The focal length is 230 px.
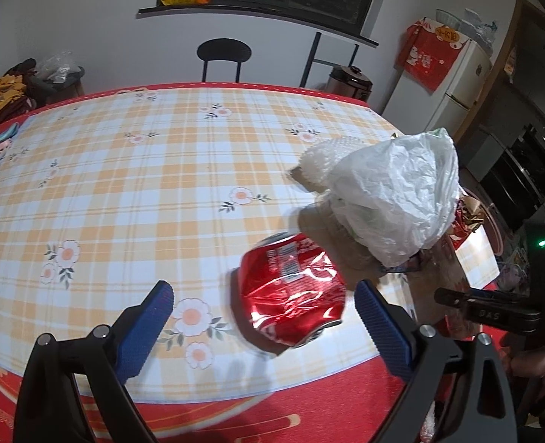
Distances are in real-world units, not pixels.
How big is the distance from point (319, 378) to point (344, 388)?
0.031m

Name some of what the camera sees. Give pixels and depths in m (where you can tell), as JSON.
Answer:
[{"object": "black chair", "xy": [222, 52], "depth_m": 0.828}, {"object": "crumpled white plastic bag", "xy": [398, 196], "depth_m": 0.190}, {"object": "fridge", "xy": [458, 86]}, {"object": "plaid-clothed table", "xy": [133, 173], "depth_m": 0.288}, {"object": "rice cooker", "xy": [350, 82], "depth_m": 1.118}, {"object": "crushed red can", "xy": [292, 291], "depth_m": 0.206}]

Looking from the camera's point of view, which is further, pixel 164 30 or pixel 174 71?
pixel 174 71

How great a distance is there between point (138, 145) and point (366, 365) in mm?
443

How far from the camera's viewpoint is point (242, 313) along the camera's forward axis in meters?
0.216

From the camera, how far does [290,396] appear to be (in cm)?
17.4

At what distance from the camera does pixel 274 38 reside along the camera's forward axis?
3.517 ft

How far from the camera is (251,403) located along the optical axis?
0.538ft

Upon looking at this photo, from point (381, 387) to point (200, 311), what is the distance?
214 mm

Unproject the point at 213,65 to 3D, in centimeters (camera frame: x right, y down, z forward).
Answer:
(-33.5, -89.4, 109.3)

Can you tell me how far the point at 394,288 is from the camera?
0.268m

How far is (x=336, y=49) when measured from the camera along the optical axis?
1236 millimetres

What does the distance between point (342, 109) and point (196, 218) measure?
0.510 m

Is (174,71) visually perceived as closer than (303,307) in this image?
No

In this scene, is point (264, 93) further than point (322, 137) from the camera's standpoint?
Yes

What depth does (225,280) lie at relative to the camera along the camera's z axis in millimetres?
232

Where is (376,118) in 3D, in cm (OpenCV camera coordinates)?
(31.2, -30.6, 59.7)

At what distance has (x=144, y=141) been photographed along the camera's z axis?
33.2cm
